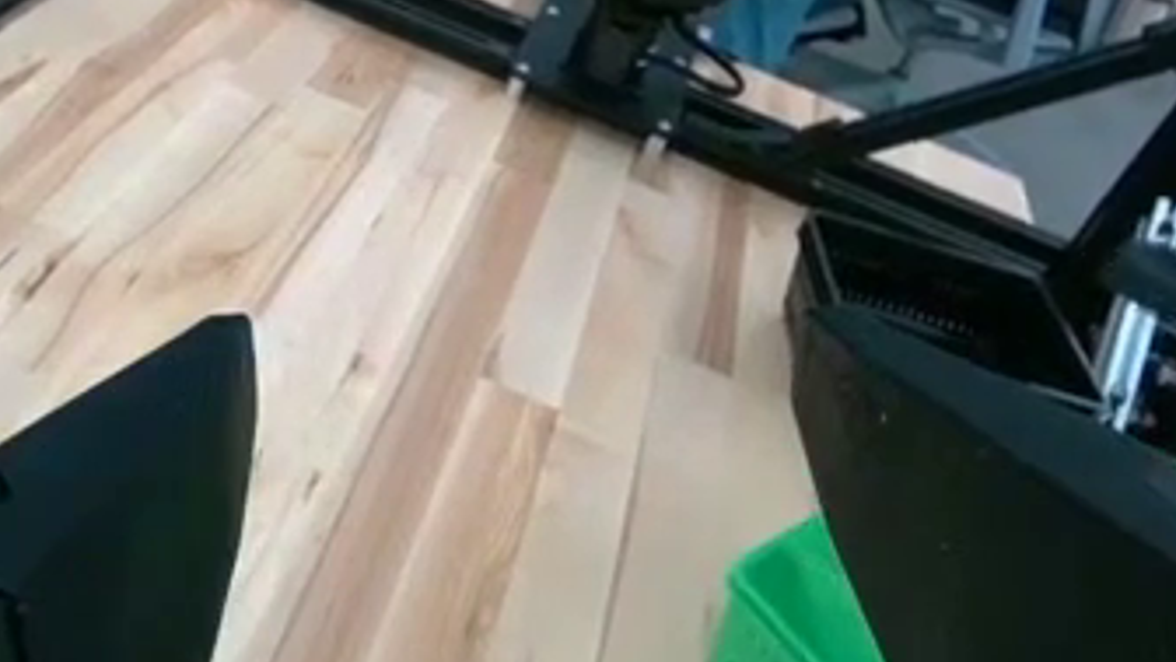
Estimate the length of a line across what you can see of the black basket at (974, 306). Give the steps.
Real size ≈ 17.0 cm
Opposite edges: (794, 278), (1069, 332)
Size in the image = √((1069 - 794)² + (332 - 278)²) = 280 px
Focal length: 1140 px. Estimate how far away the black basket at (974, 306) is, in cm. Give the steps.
Depth = focal length · real size / size in the image = 1140 · 17.0 / 280 = 69.2 cm
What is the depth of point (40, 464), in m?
0.07
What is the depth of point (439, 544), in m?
0.49
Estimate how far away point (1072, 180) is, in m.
2.89
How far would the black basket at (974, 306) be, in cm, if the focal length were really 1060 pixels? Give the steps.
Depth = focal length · real size / size in the image = 1060 · 17.0 / 280 = 64.4 cm
